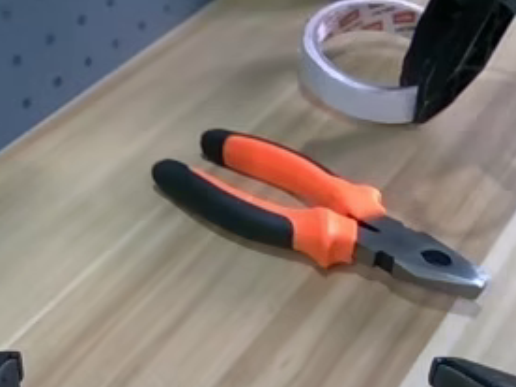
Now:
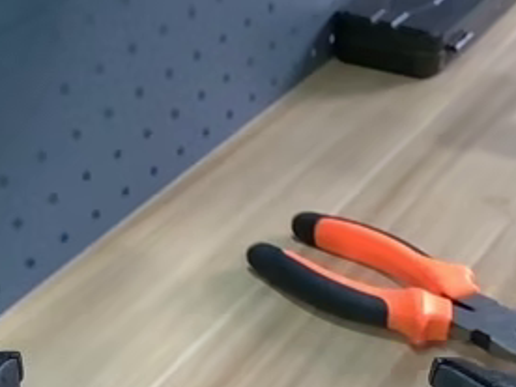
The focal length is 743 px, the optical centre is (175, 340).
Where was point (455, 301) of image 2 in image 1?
[360, 222]
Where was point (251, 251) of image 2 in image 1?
[157, 168]
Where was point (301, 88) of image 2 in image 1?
[219, 3]
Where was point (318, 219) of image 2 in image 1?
[227, 136]
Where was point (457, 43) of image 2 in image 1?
out of view
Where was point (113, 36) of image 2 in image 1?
out of view
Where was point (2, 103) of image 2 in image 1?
out of view
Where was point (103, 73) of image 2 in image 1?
out of view
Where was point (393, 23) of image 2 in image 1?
out of view
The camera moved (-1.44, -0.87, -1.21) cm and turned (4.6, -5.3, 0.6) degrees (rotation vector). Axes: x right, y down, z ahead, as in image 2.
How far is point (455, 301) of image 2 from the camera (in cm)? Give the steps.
Same point in image 1: (360, 222)
Lens distortion: small
With the camera's turn undone = (360, 222) rotated by (-4.6, 5.3, -0.6) degrees = (432, 278)
Disparity in x = 432 − 455 = -23 px
Pixels from centre = 432 − 175 = 257 px
Depth = (focal length × move right − pixels from centre × move ahead) ÷ disparity = (743 × (-1.44) − 257 × (-1.21)) ÷ (-23) = (-1069.92 − (-310.97)) ÷ (-23) = -758.95 ÷ (-23) = 33.0 cm
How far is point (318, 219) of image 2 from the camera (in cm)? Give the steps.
Same point in image 1: (227, 136)
Lens distortion: small
With the camera's turn undone = (227, 136) rotated by (-4.6, 5.3, -0.6) degrees = (293, 196)
Disparity in x = 293 − 318 = -25 px
Pixels from centre = 293 − 175 = 118 px
Depth = (focal length × move right − pixels from centre × move ahead) ÷ disparity = (743 × (-1.44) − 118 × (-1.21)) ÷ (-25) = (-1069.92 − (-142.78)) ÷ (-25) = -927.14 ÷ (-25) = 37.1 cm
